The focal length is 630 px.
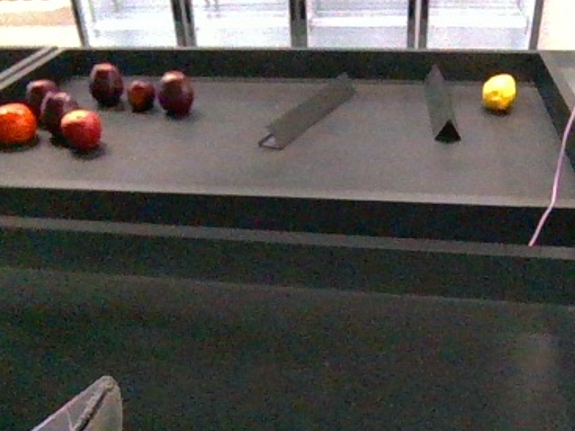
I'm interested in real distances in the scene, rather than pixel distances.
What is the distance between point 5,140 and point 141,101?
29.3 cm

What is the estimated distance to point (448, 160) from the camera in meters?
1.122

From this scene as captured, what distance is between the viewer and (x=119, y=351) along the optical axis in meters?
0.738

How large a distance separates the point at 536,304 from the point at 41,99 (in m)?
1.085

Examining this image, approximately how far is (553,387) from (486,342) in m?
0.095

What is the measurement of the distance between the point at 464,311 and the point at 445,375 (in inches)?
4.86

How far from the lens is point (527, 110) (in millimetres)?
1335

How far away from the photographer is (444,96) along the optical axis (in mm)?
1314

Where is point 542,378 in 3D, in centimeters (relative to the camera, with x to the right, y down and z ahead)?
(28.1, 17.9, 65.8)

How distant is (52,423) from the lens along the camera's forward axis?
0.082 metres

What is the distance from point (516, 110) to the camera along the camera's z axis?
133.8 cm

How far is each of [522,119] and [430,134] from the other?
214mm

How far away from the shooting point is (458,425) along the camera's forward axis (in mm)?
608

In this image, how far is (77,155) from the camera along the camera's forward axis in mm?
1216

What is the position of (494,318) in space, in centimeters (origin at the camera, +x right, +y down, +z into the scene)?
(25.6, 12.8, 75.2)

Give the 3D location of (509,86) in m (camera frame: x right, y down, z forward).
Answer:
(0.474, -0.273, 1.325)

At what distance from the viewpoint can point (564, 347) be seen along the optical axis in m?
0.701
